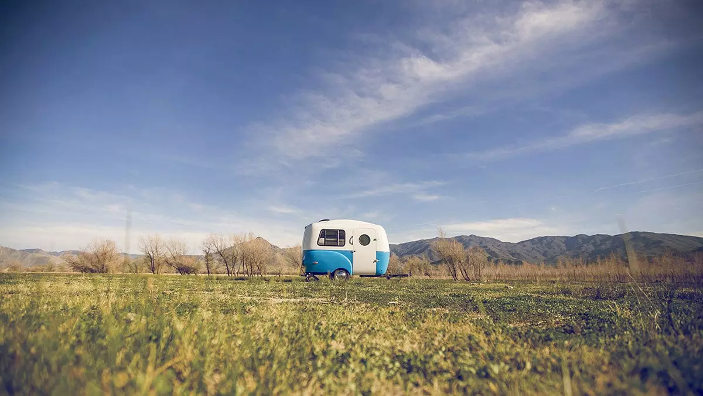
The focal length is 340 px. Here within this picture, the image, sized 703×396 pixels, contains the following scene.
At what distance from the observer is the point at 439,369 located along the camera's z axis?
412 centimetres

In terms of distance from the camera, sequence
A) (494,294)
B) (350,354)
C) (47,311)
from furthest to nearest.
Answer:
(494,294), (47,311), (350,354)

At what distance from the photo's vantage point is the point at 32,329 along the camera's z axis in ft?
13.9

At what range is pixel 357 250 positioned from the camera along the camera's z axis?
854 inches

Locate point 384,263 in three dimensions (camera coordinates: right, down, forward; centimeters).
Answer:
(221, 438, 2288)

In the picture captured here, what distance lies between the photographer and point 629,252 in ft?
29.8

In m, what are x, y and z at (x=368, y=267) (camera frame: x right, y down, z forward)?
(1.11, 4.43, 21.98)

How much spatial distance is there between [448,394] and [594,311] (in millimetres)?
6546

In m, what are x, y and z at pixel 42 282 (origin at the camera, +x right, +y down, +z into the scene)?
(-11.35, 3.10, 12.59)

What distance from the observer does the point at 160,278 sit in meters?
14.1

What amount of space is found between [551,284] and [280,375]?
2031cm

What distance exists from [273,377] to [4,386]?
220cm

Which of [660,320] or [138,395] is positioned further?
[660,320]

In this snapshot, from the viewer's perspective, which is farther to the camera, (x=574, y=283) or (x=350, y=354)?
(x=574, y=283)

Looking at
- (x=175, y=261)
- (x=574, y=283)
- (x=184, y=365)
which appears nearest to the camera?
(x=184, y=365)

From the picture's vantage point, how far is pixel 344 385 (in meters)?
3.52

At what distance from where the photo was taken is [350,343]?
5.05 meters

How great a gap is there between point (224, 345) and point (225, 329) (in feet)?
2.47

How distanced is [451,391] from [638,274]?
20.5 meters

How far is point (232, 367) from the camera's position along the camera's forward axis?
3691 millimetres

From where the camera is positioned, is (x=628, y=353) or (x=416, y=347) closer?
(x=628, y=353)

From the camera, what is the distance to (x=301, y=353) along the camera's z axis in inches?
172

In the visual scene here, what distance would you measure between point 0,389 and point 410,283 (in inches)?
753
